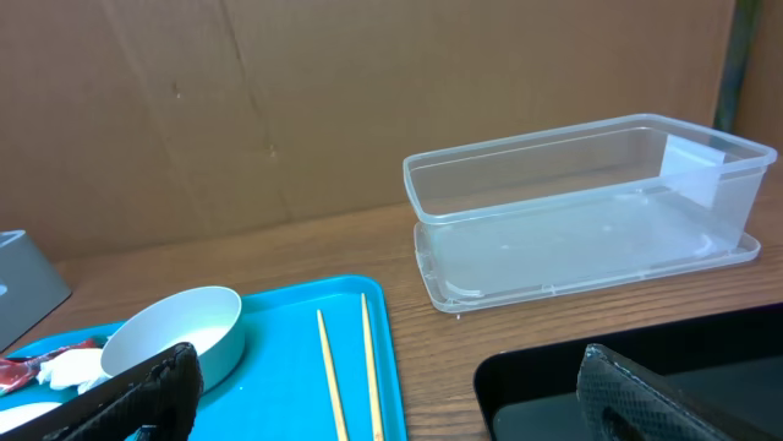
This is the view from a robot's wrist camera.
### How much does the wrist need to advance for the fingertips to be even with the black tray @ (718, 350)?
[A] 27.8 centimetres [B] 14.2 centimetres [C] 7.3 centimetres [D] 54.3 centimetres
B

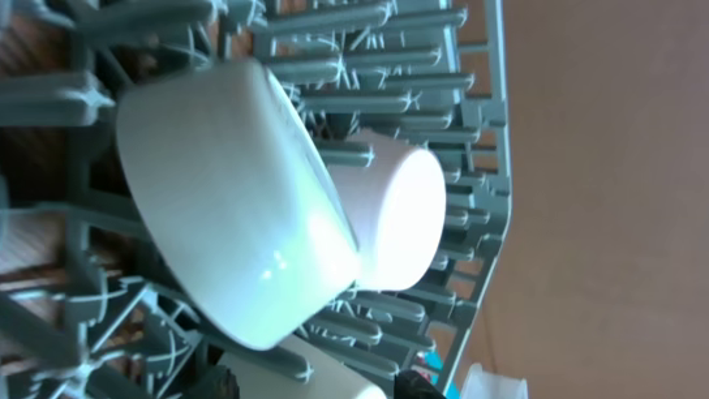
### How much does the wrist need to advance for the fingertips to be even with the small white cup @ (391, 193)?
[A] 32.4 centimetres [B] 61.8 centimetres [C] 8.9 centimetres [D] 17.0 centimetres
D

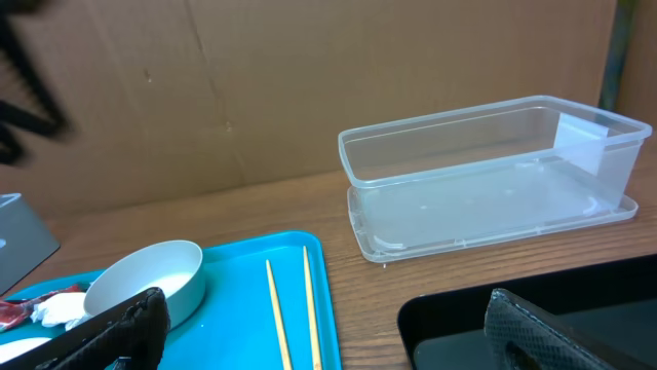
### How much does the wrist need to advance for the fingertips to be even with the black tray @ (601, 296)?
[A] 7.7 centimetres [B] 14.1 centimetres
B

